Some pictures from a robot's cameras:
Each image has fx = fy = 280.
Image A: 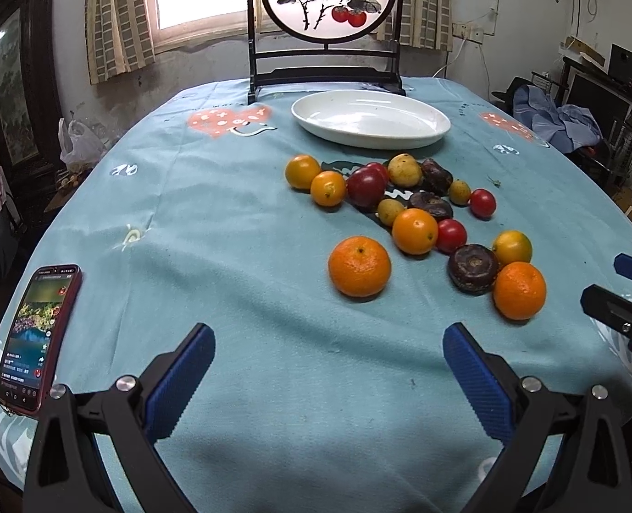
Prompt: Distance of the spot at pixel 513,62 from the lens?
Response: 97.3 cm

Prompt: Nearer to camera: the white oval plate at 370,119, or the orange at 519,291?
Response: the orange

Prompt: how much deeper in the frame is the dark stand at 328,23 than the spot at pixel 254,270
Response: 25.5 cm

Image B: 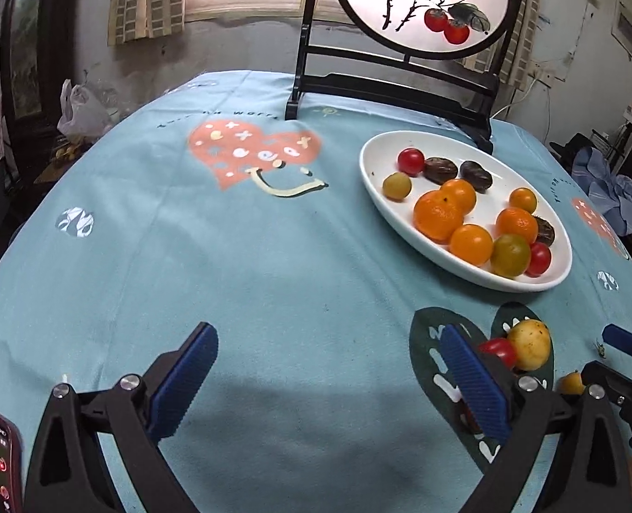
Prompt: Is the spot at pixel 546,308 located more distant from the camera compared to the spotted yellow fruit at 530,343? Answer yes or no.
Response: yes

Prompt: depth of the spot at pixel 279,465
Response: 11.5 cm

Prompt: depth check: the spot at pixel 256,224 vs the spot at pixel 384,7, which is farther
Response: the spot at pixel 384,7

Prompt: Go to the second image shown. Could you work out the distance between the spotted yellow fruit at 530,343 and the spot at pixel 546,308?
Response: 9.0 cm

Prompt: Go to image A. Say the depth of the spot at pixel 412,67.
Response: 105.5 cm

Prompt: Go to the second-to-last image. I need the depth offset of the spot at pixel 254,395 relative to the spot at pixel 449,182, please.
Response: -13.2 cm

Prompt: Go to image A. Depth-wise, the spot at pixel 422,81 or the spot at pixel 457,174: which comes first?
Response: the spot at pixel 457,174

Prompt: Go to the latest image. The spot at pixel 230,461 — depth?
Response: 11.2 cm

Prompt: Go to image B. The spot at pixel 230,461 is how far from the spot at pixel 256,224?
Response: 17.2 cm

